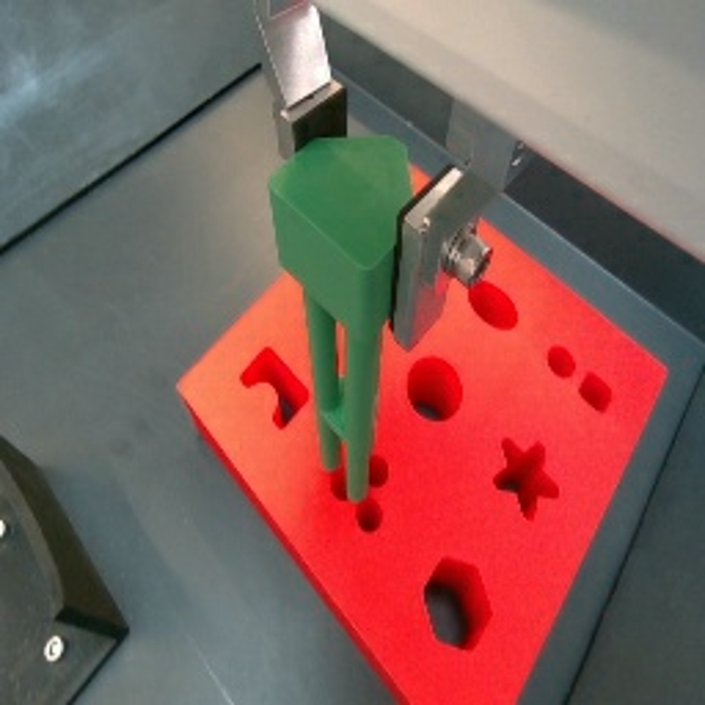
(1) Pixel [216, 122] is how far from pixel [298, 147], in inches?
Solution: Roughly 14.5in.
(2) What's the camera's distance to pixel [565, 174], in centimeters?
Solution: Roughly 37.2cm from the viewpoint.
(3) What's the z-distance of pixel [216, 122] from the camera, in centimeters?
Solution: 46.1cm.
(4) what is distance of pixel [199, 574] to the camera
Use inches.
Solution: Around 10.9in.
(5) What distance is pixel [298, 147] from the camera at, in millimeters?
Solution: I'd say 143mm.
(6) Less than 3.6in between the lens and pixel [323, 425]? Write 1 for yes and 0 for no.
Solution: 0
